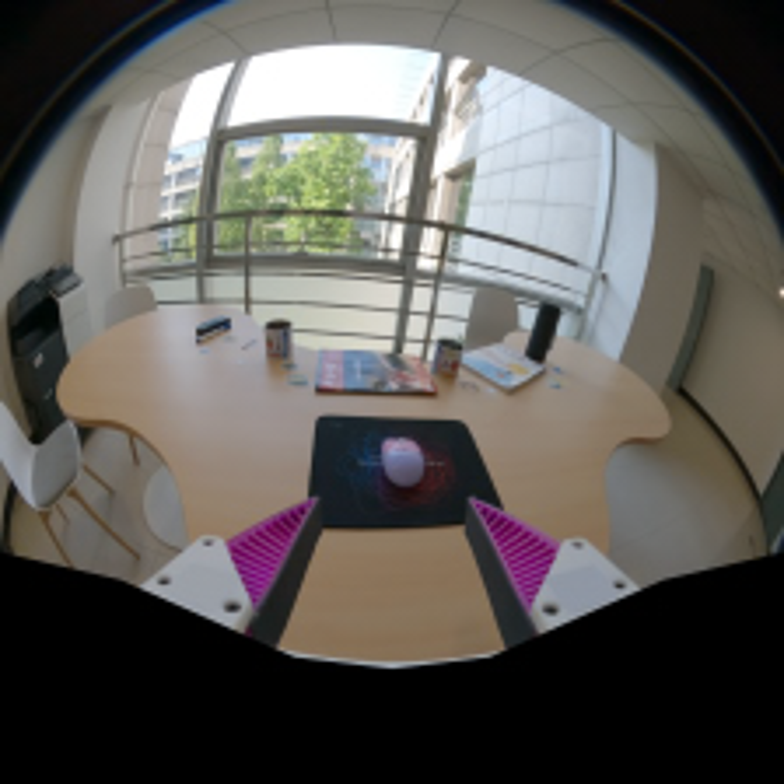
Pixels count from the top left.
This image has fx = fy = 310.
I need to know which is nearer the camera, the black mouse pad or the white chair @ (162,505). the black mouse pad
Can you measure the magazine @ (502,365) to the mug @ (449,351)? around 231 mm
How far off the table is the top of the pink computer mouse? around 40 mm
